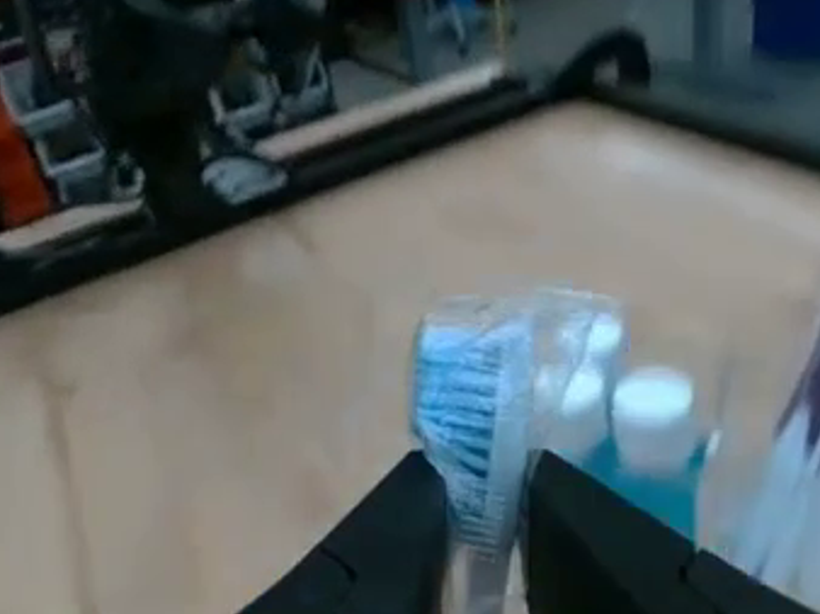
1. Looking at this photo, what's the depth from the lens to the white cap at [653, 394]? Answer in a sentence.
Its depth is about 22.9 cm.
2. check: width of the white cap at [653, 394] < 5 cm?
Yes.
